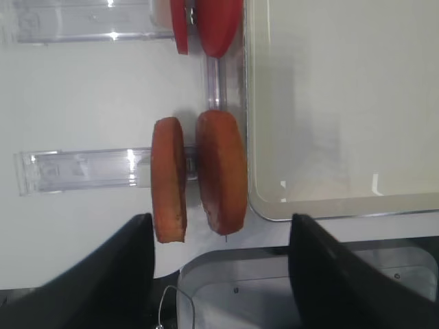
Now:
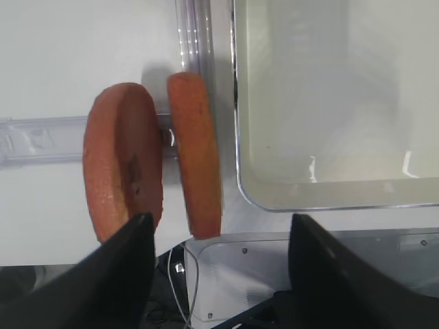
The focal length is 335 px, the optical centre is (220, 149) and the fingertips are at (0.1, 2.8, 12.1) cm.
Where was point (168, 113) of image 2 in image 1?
[191, 145]
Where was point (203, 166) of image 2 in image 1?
[236, 167]
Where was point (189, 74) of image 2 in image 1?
[218, 110]
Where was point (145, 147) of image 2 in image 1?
[182, 164]
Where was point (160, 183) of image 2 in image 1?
[185, 203]
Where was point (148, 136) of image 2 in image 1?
[183, 157]
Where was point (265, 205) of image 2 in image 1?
[268, 216]
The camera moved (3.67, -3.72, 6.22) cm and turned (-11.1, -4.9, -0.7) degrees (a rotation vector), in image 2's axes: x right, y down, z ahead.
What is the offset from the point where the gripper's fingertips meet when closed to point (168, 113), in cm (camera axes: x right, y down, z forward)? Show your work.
In image 1: (191, 145)
Lens distortion: small
With the camera's turn undone = (191, 145) rotated by (11.1, 4.9, 0.7) degrees = (220, 79)
Disparity in x = 220 - 168 = 52 px
Pixels from centre = 220 - 220 = 0 px
Depth = (focal length × move right - pixels from centre × move ahead) / disparity = (335 × 3.67 - 0 × 6.22) / 52 = (1229.45 - 0) / 52 = 1229.45 / 52 = 23.6 cm
Right of the camera = (x - centre x) × depth / focal length = (168 - 220) × 23.6 / 335 = -3.7 cm
Down from the camera = (y - centre y) × depth / focal length = (113 - 149) × 23.6 / 335 = -2.5 cm
Offset = (right, down, depth) - fingertips = (-3.7, -2.5, 23.6) - (0.1, 2.8, 12.1) = (-3.8, -5.3, 11.5) cm
Between the fingers? no
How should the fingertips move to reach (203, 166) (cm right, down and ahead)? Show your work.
In image 1: (236, 167)
Lens distortion: small
With the camera's turn undone = (236, 167) rotated by (11.1, 4.9, 0.7) degrees = (265, 102)
Disparity in y = 102 - 166 = -64 px
Pixels from centre = 102 - 149 = -47 px
Depth = (focal length × move down - pixels from centre × move ahead) / disparity = (335 × (-3.72) - (-47) × 6.22) / (-64) = (-1246.2 - (-292.34)) / (-64) = -953.86 / (-64) = 14.9 cm
Right of the camera = (x - centre x) × depth / focal length = (203 - 220) × 14.9 / 335 = -0.8 cm
Down from the camera = (y - centre y) × depth / focal length = (166 - 149) × 14.9 / 335 = 0.8 cm
Offset = (right, down, depth) - fingertips = (-0.8, 0.8, 14.9) - (0.1, 2.8, 12.1) = (-0.9, -2.0, 2.8) cm
Between the fingers? no
